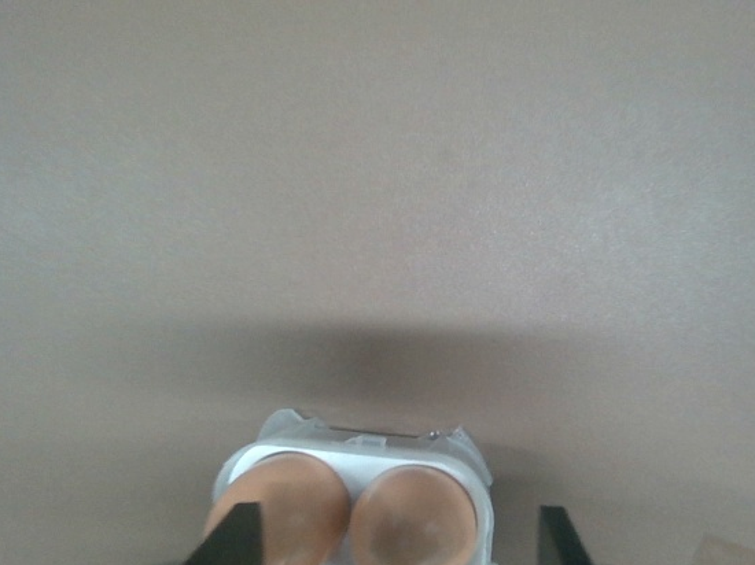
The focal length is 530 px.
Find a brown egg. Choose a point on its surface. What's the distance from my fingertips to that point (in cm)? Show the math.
Where the fingertips would meet: pixel (405, 524), depth ≈ 16.4 cm
Brown egg: pixel (413, 517), depth ≈ 16.7 cm
Ahead = object depth - fingertip depth = 16.7 - 16.4 = 0.3 cm
Right of the fingertips ≈ 0.3 cm
Down from the fingertips ≈ -0.1 cm
Straight-line distance = sqrt(ahead^2 + right^2 + down^2) = sqrt(0.3^2 + 0.3^2 + (-0.1)^2) = 0.4 cm
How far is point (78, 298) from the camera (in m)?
0.229
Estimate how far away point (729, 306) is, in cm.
20.4
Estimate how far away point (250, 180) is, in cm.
21.8
